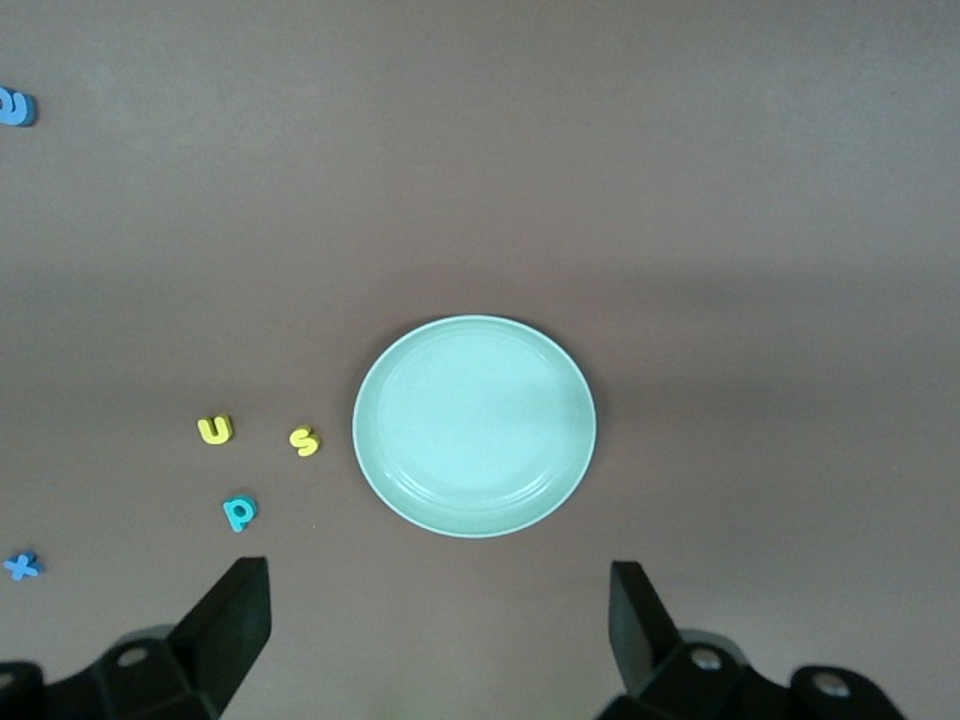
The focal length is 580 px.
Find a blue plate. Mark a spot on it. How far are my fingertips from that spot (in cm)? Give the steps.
Where the fingertips would meet: pixel (445, 573), depth ≈ 16.4 cm
Blue plate: pixel (474, 416), depth ≈ 49.0 cm
Ahead = object depth - fingertip depth = 49.0 - 16.4 = 32.6 cm
Right of the fingertips ≈ 0.3 cm
Down from the fingertips ≈ -1.4 cm
Distance = sqrt(ahead^2 + right^2 + down^2) = sqrt(32.6^2 + 0.3^2 + (-1.4)^2) = 32.6 cm
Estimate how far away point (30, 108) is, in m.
0.408
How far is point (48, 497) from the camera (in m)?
0.511
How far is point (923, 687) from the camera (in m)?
0.587
